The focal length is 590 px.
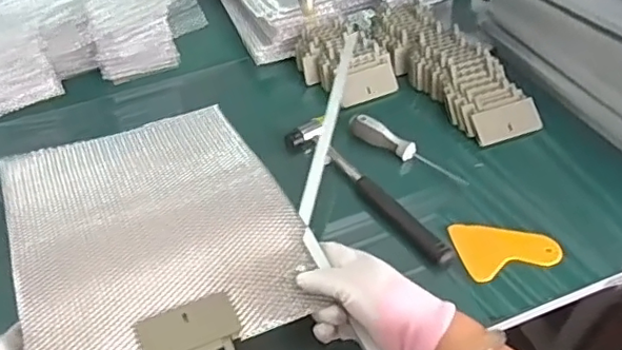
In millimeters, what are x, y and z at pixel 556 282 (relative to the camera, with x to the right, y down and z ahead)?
(356, 157, 921)

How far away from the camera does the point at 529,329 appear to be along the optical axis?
129.5 centimetres

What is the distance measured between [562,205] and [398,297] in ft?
1.379

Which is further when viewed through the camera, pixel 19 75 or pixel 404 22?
pixel 404 22

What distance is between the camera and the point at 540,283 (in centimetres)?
95.7

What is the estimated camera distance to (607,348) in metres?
1.192

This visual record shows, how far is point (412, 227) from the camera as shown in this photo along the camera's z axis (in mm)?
649

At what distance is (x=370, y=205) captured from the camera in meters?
0.675

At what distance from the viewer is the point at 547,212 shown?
85.1 centimetres

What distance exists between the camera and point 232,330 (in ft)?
1.643

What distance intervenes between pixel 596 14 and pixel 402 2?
0.266m

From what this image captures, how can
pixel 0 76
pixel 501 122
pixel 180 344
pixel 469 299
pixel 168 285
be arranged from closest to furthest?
pixel 180 344, pixel 168 285, pixel 0 76, pixel 501 122, pixel 469 299

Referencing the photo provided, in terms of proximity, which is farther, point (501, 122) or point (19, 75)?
point (501, 122)

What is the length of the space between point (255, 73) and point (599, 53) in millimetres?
439

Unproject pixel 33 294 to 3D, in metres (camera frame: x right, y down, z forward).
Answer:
(-0.252, 0.109, 0.504)

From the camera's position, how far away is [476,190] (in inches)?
38.06

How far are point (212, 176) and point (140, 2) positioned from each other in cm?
21.6

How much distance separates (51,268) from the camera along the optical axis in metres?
0.529

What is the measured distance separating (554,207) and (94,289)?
607 millimetres

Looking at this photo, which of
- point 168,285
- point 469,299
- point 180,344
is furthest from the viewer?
point 469,299

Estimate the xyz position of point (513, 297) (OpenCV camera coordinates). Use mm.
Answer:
(324, 200, 1011)

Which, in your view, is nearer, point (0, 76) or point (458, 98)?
point (0, 76)

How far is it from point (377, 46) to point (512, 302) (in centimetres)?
49.4
